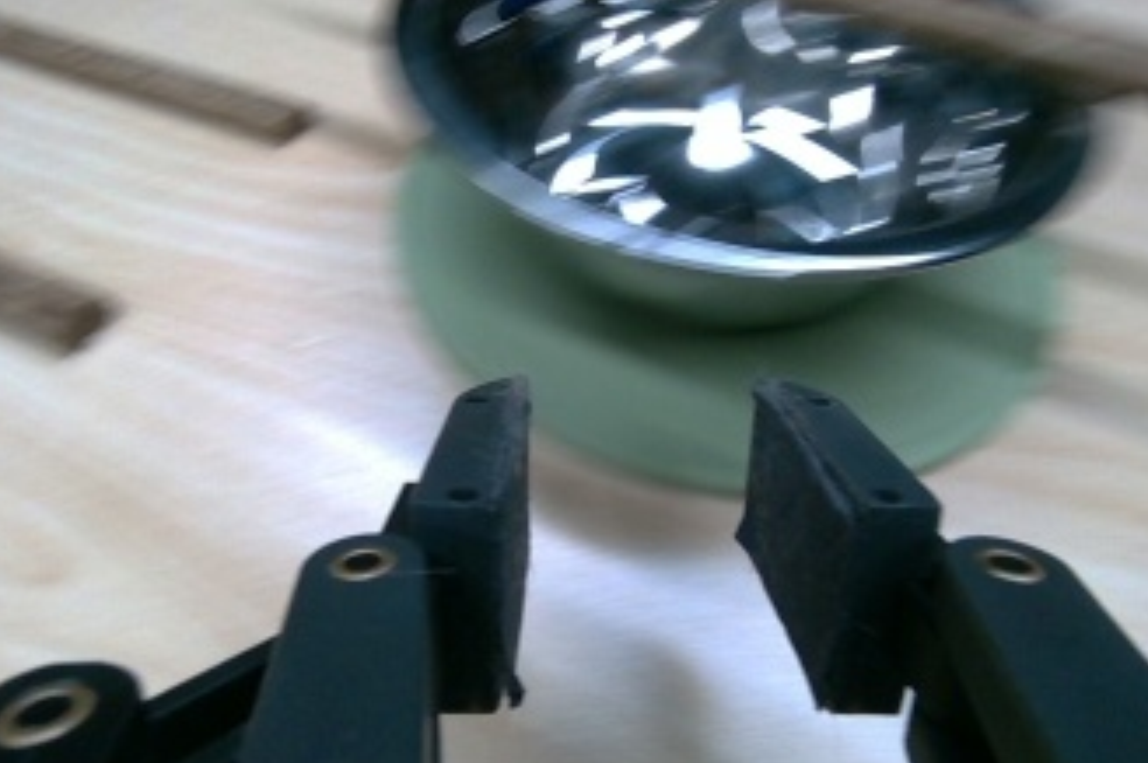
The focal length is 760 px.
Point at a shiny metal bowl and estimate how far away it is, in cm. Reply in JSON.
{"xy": [764, 159], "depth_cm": 17.4}
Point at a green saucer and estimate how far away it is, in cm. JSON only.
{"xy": [929, 351], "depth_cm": 16.4}
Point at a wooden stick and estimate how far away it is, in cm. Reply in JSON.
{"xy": [22, 299], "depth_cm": 16.0}
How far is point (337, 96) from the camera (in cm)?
21.6
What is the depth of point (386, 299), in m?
0.172
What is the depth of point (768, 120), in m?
0.178
